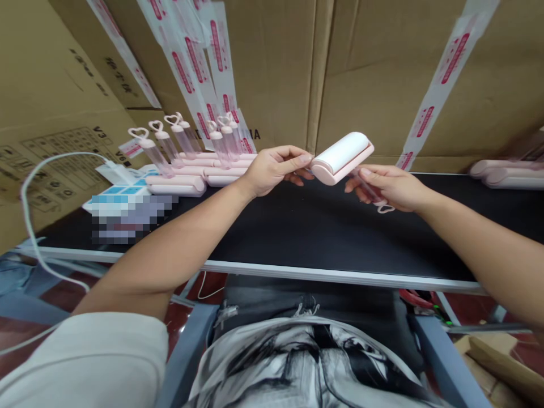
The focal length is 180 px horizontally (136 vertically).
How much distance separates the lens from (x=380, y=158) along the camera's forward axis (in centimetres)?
47.8

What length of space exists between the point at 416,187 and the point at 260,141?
390mm

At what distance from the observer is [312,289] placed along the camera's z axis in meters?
0.45

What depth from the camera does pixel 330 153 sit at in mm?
252

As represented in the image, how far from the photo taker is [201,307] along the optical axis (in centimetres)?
42.6

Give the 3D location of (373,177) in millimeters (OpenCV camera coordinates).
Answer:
(154, -52, 259)

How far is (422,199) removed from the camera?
9.39 inches

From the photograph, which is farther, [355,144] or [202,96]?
[202,96]

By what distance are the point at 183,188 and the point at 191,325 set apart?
0.37 metres

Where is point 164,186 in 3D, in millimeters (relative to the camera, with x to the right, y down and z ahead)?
(-240, -54, 422)

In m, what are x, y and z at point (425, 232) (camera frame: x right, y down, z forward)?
(0.293, 0.070, 0.323)

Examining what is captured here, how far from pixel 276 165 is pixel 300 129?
10.45 inches

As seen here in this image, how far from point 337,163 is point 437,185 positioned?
1.668 ft

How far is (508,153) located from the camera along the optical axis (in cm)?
40.0

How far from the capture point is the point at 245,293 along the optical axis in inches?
17.61

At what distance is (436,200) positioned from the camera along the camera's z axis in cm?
23.5

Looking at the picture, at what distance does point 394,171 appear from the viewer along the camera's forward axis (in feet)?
0.84

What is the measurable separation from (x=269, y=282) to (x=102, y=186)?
511 millimetres

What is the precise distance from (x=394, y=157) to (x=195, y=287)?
114.5cm
